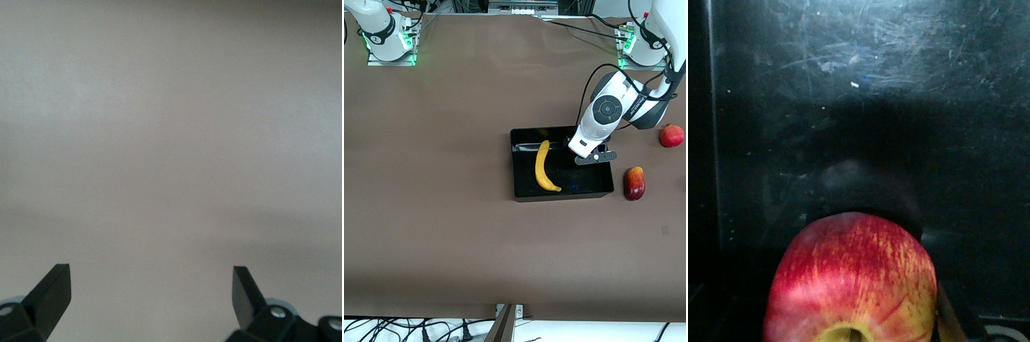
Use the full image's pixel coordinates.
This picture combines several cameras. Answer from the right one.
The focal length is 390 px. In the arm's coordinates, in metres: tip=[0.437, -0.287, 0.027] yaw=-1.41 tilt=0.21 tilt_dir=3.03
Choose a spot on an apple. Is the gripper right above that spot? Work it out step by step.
Apple: pixel (851, 300)
Where the gripper would land: (825, 291)
Gap right in the image ~ 0.013 m
Gap up in the image ~ 0.016 m, after correcting for the viewing angle (in raw pixels, the point is below the landing spot)
Image right, in the arm's axes = (cos(yaw), sin(yaw)) = (cos(-1.41), sin(-1.41)) = (0.160, -0.987)
Image up, in the arm's axes = (-sin(yaw), cos(yaw)) = (0.987, 0.160)
Move = gap right * image right + gap up * image up = 0.013 * (0.160, -0.987) + 0.016 * (0.987, 0.160) = (0.018, -0.010) m
New position = tip + move = (0.437, -0.287) + (0.018, -0.010) = (0.455, -0.297) m
Length of the move = sqrt(0.018**2 + (-0.010)**2) = 0.021 m
Lined up (within 0.02 m)? 0.021 >= 0.02, so no
